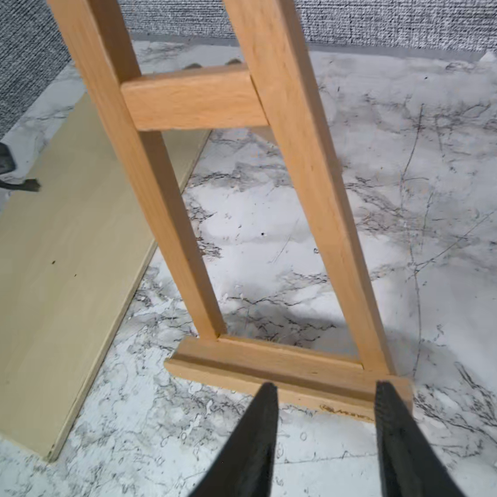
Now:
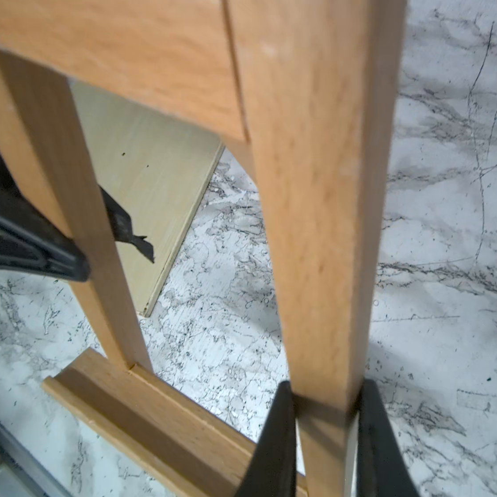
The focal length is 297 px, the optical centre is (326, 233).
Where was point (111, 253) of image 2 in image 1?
moved
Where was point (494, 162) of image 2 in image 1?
[428, 256]
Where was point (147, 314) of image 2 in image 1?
[53, 458]
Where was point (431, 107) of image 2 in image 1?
[363, 196]
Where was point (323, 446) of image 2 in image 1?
moved
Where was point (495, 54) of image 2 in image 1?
[425, 137]
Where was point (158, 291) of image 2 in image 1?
[68, 427]
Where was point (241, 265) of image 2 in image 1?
[160, 391]
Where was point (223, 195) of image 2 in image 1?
[149, 304]
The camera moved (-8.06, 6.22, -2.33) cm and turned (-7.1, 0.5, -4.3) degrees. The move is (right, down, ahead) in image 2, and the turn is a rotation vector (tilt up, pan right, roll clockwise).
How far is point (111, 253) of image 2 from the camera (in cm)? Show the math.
Same point in image 1: it moved, so can't triangulate
Estimated depth ≈ 12.8 cm
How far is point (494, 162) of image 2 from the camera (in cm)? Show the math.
Same point in image 1: (428, 256)
Lens distortion: small, but non-square pixels can throw off triangulation
Estimated depth ≈ 31.4 cm
